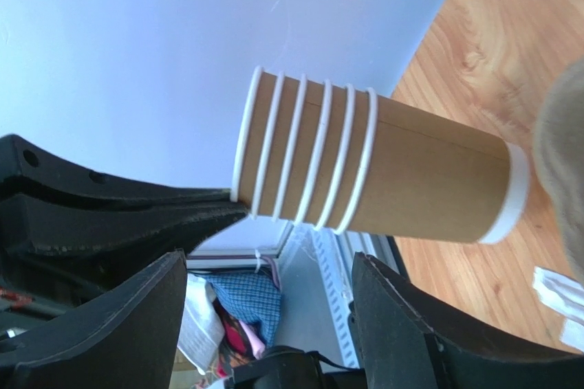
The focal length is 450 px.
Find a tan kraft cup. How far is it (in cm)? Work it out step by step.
Pixel: (355, 163)
Edges: (239, 139), (528, 191)
Size in the image = sqrt((528 - 239)^2 + (191 - 139)^2) = 294 px
Actual size ≈ 15.7 cm
Depth = focal length * actual size / size in the image = 450 * 15.7 / 294 = 24.0 cm
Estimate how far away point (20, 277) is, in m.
0.154
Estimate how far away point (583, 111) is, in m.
0.184
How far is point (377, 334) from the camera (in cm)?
10.7
